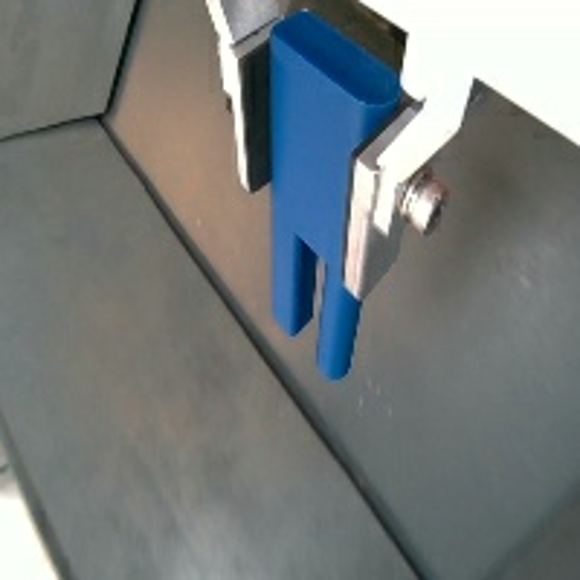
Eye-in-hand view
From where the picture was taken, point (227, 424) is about 38 cm away.
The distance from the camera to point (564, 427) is 28 cm.
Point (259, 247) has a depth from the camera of 41 cm.
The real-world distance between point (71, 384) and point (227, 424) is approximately 15 cm.
